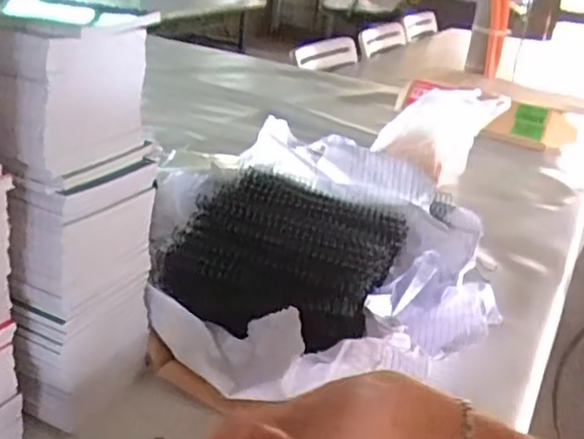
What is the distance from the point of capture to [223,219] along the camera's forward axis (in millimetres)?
513

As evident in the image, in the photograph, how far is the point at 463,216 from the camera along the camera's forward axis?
29.92 inches

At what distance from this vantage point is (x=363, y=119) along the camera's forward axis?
1.192 m

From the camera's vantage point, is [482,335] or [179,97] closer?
[482,335]

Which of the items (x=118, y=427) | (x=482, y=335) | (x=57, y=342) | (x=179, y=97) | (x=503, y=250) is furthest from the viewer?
(x=179, y=97)

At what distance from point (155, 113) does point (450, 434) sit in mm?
797

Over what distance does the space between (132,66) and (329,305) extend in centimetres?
21.4

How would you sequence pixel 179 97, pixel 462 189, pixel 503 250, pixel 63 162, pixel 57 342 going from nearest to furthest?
1. pixel 63 162
2. pixel 57 342
3. pixel 503 250
4. pixel 462 189
5. pixel 179 97

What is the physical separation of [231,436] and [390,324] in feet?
0.700

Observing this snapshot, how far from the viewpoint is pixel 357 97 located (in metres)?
1.309

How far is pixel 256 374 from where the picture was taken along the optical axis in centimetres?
47.4

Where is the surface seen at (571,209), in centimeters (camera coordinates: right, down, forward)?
(36.7, -1.3, 83.5)

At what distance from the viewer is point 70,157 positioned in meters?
0.361

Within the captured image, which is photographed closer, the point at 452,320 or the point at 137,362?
the point at 137,362

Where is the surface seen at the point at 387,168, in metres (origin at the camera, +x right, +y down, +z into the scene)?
(0.089, -0.048, 0.593)

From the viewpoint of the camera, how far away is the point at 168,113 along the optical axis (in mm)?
1052

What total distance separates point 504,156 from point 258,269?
0.660 metres

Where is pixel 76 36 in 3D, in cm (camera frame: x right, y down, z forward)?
(-11.4, -9.7, 33.8)

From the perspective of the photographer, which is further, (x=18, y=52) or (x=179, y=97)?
(x=179, y=97)

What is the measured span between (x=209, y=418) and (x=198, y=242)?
0.131m

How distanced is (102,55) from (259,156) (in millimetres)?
291

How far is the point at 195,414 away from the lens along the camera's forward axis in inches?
17.90

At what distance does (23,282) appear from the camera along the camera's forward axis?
0.388 metres
